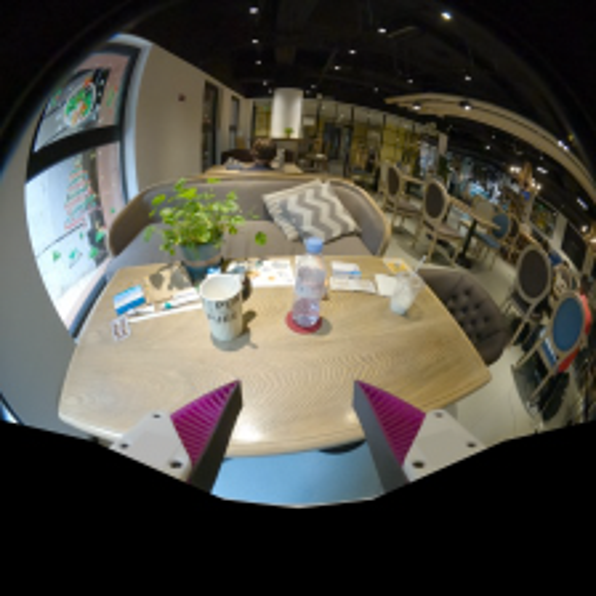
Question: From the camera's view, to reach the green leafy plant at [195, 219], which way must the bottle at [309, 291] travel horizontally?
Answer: left

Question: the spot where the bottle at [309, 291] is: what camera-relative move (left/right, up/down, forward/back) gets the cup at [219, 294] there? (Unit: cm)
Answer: 19 right, then 1 up, then 3 forward

